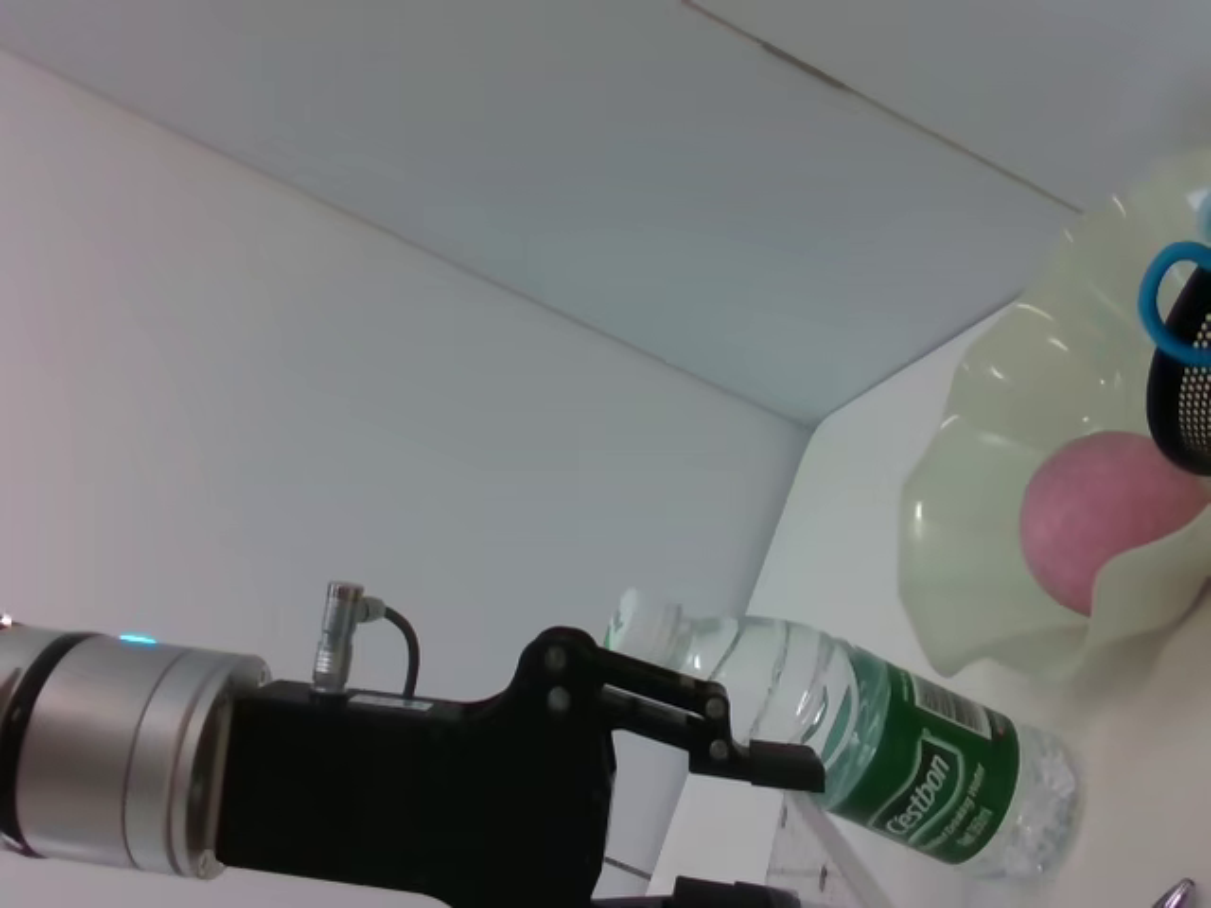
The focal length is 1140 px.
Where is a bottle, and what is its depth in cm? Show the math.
Pixel: (928, 767)
Opposite edges: (612, 624), (1069, 832)
Apparent size = √((1069 - 612)² + (832 - 624)²) = 502 px
Real size ≈ 17.8 cm
Distance = focal length · real size / apparent size = 1140 · 17.8 / 502 = 40.4 cm
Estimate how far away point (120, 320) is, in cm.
84.2
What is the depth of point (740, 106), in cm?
60.5
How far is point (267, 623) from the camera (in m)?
0.822
